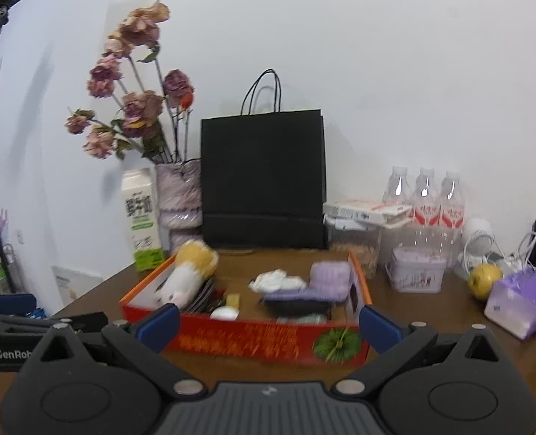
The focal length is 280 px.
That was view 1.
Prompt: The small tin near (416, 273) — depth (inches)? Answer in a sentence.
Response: The small tin near (416, 273) lies at roughly 17.6 in from the camera.

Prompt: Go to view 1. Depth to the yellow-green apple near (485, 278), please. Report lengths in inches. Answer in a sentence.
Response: The yellow-green apple near (485, 278) sits 14.5 in from the camera.

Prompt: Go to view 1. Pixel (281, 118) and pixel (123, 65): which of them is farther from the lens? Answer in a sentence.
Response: Looking at pixel (281, 118) and pixel (123, 65), the one further back is pixel (123, 65).

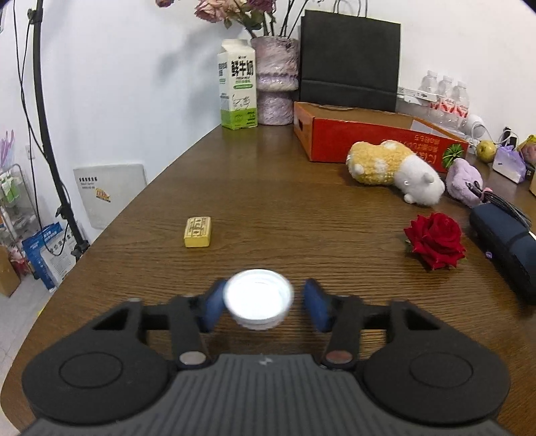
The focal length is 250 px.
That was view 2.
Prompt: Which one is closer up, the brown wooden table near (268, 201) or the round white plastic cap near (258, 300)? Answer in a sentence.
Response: Of the brown wooden table near (268, 201) and the round white plastic cap near (258, 300), the shallower in depth is the round white plastic cap.

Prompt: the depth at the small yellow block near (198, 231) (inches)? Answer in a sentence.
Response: The photo places the small yellow block near (198, 231) at a depth of 8.2 in.

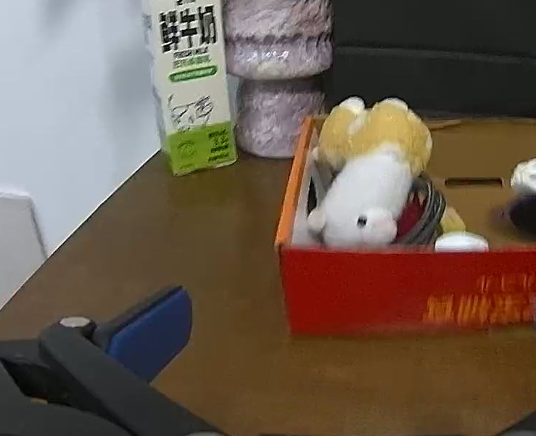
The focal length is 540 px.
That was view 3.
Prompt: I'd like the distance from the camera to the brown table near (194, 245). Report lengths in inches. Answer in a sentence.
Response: Along the camera's viewing axis, the brown table near (194, 245) is 18.0 in out.

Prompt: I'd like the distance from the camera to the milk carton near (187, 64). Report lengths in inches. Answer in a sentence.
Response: Seen from the camera, the milk carton near (187, 64) lies at a depth of 20.7 in.

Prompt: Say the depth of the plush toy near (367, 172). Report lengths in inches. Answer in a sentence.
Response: The range from the camera to the plush toy near (367, 172) is 14.9 in.

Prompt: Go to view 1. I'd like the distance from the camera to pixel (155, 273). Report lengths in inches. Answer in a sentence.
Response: Seen from the camera, pixel (155, 273) lies at a depth of 16.4 in.

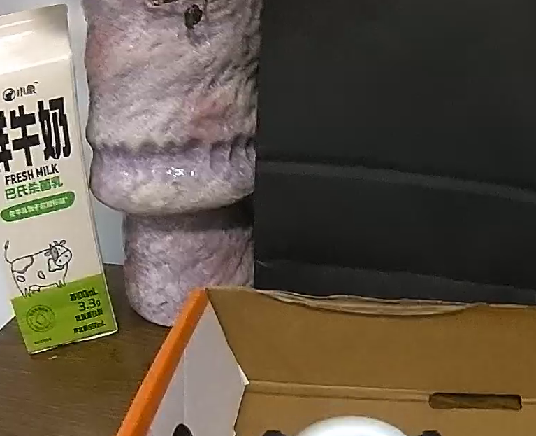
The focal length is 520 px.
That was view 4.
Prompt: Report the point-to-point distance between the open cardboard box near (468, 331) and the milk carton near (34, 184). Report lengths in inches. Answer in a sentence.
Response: Between the open cardboard box near (468, 331) and the milk carton near (34, 184), the distance is 11.0 in.

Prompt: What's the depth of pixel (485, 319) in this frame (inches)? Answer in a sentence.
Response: Relative to the camera, pixel (485, 319) sits at a depth of 10.3 in.

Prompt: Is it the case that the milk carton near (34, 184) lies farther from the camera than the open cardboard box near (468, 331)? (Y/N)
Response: Y

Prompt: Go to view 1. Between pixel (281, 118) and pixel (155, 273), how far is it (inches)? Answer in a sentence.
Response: From pixel (155, 273) to pixel (281, 118) it is 13.7 in.

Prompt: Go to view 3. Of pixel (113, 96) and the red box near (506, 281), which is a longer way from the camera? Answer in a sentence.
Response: Given pixel (113, 96) and the red box near (506, 281), the farther one from the lens is pixel (113, 96).

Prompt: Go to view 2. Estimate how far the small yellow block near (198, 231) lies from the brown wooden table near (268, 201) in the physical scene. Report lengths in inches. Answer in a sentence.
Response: From the brown wooden table near (268, 201) to the small yellow block near (198, 231) it is 3.8 in.

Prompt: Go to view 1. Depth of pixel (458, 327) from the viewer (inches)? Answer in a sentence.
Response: The scene depth at pixel (458, 327) is 13.0 in.

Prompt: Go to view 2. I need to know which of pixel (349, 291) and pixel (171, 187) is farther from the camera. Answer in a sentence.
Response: Depth comparison of pixel (349, 291) and pixel (171, 187): the farther is pixel (171, 187).

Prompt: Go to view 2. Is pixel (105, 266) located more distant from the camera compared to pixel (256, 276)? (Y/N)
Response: Y

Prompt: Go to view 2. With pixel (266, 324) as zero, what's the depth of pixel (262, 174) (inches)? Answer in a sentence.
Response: Relative to pixel (266, 324), pixel (262, 174) is further back by 8.4 in.

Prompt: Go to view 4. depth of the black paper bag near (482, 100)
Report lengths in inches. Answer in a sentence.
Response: Looking through the camera, the black paper bag near (482, 100) is about 10.3 in away.

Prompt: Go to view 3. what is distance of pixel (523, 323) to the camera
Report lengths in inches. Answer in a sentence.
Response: The estimated depth of pixel (523, 323) from the camera is 12.9 in.

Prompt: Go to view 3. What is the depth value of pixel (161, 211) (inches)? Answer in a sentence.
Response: Along the camera's viewing axis, pixel (161, 211) is 20.2 in out.

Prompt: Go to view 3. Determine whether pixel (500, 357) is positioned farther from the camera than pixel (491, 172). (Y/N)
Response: N

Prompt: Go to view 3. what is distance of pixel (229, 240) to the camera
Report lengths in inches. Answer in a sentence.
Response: From the lens, pixel (229, 240) is about 18.1 in away.

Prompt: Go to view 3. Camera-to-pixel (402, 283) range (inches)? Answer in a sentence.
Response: The camera is separated from pixel (402, 283) by 12.2 in.

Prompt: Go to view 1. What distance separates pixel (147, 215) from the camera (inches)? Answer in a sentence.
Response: Pixel (147, 215) appears at a camera distance of 22.8 in.

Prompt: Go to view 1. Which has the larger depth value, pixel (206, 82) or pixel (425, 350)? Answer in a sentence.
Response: Looking at pixel (206, 82) and pixel (425, 350), the one further back is pixel (206, 82).

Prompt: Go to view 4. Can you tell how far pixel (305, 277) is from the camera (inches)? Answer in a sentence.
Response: The estimated depth of pixel (305, 277) from the camera is 12.8 in.

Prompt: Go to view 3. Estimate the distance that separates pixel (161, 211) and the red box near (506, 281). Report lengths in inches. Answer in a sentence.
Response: The red box near (506, 281) lies at a distance from pixel (161, 211) of about 12.9 in.

